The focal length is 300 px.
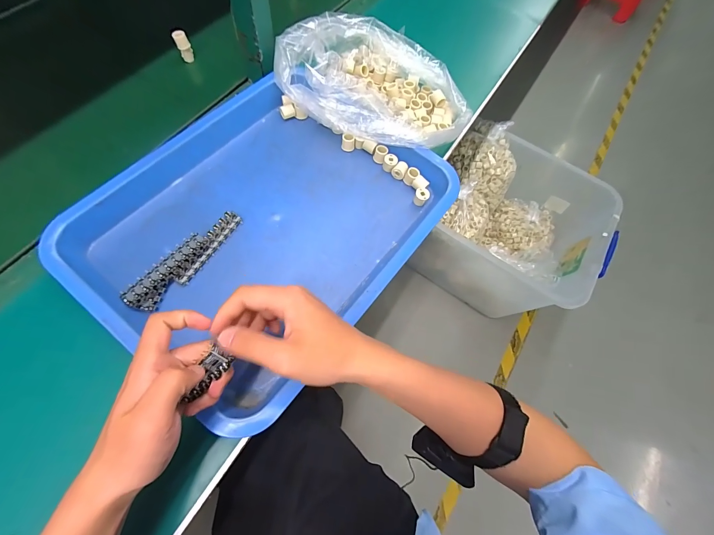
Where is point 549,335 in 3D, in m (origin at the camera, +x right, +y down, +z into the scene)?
(0.783, 0.277, 1.235)

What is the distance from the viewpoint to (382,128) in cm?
43.1

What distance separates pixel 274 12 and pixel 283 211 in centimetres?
53.7

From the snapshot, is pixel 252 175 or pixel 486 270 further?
pixel 486 270

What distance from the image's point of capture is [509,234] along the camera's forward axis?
1101mm

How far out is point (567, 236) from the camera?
111.5 centimetres

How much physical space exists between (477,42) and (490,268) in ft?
2.071

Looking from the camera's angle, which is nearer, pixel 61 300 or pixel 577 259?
pixel 61 300

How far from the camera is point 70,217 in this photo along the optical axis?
35.1 cm

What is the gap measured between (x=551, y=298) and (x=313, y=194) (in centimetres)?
80.9

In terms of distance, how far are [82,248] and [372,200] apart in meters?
0.371

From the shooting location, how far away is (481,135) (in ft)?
3.253

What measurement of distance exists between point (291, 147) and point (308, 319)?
1.047 ft

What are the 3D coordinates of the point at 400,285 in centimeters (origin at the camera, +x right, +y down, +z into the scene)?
(16.5, 6.9, 114.3)

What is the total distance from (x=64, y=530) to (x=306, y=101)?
494 mm

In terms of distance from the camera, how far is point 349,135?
459 millimetres

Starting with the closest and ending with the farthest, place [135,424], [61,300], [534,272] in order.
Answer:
[135,424]
[61,300]
[534,272]

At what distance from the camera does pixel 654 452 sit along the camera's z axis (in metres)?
1.866

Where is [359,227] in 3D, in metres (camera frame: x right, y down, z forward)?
(0.004, -0.056, 0.427)

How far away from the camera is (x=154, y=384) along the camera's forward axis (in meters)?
0.219

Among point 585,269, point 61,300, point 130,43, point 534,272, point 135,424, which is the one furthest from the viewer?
point 534,272

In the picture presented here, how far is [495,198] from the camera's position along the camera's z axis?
1.051 meters

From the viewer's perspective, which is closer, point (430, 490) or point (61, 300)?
point (61, 300)
